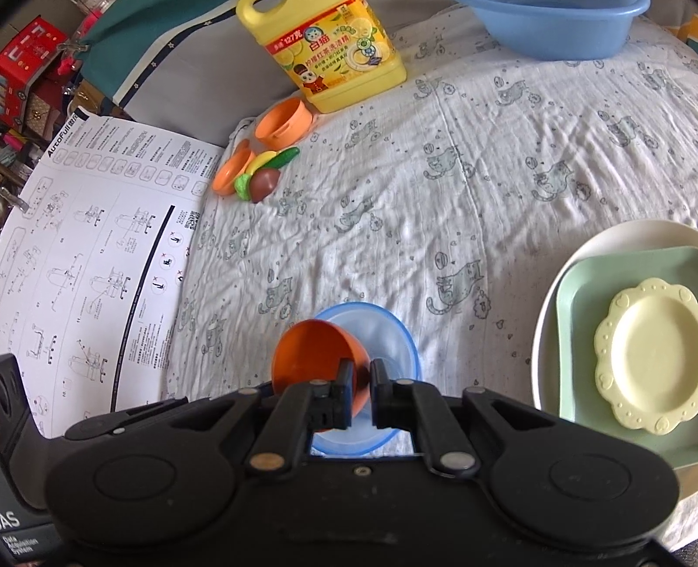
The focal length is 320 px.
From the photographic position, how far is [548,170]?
231 mm

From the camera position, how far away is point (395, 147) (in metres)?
0.328

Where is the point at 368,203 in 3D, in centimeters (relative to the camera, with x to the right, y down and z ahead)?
(0.7, -8.4, 31.7)

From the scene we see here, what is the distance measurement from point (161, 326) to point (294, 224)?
1.035 ft

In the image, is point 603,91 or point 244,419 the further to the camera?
point 603,91

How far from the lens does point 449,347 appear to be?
22.1 cm

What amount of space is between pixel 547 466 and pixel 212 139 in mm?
822

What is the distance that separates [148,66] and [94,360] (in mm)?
605

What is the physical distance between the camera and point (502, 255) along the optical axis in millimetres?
227

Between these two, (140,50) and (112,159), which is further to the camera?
(112,159)

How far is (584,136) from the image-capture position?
220 mm

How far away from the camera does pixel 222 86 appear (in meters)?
0.523

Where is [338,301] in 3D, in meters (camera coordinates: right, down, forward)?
(-0.020, 0.012, 0.285)

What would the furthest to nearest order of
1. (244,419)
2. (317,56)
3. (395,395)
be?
(317,56)
(395,395)
(244,419)

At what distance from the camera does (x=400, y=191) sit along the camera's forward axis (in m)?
0.304

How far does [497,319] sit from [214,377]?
30.5 centimetres

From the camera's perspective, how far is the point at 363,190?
12.85 inches

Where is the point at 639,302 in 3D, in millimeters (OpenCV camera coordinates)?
(176, 10, 149)

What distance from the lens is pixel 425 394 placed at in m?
0.089

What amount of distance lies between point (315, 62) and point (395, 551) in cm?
46.1

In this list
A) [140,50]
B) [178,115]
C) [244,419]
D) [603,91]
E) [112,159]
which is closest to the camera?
[244,419]

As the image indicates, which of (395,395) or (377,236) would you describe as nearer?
(395,395)

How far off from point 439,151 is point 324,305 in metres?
0.188
